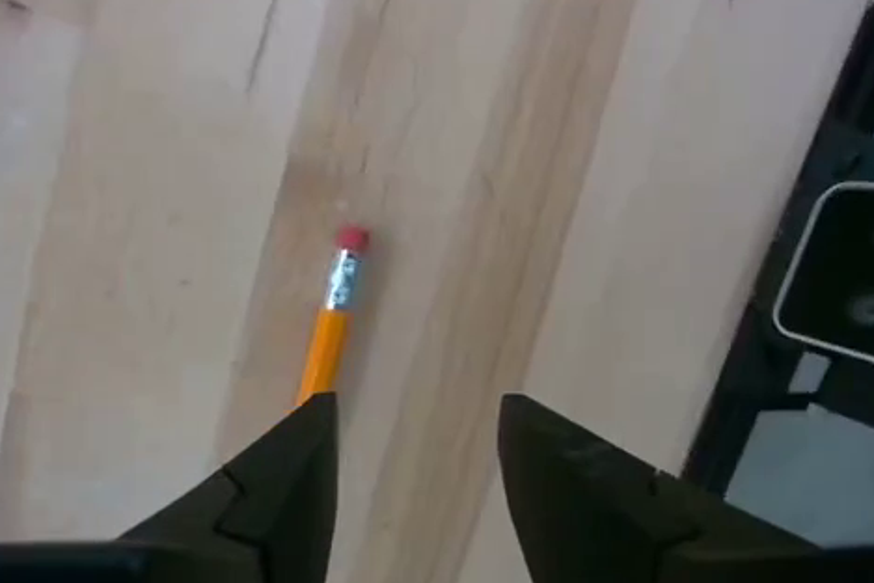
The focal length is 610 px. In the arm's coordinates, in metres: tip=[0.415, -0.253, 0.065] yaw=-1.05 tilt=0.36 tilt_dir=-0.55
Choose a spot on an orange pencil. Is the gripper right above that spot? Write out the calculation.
Orange pencil: pixel (327, 349)
Going straight down, the gripper lands at: (363, 371)
Gap right in the image ≈ -0.009 m
Gap up in the image ≈ 0.006 m
Image right, in the arm's axes = (cos(yaw), sin(yaw)) = (cos(-1.05), sin(-1.05)) = (0.498, -0.867)
Image up, in the arm's axes = (-sin(yaw), cos(yaw)) = (0.867, 0.498)
Move = gap right × image right + gap up × image up = -0.009 × (0.498, -0.867) + 0.006 × (0.867, 0.498) = (0.001, 0.011) m
Goal = tip + move = (0.415, -0.253) + (0.001, 0.011) = (0.416, -0.242) m
Distance to move = √(0.001² + 0.011²) = 0.011 m
Lined up (within 0.02 m)? 0.011 < 0.02, so yes
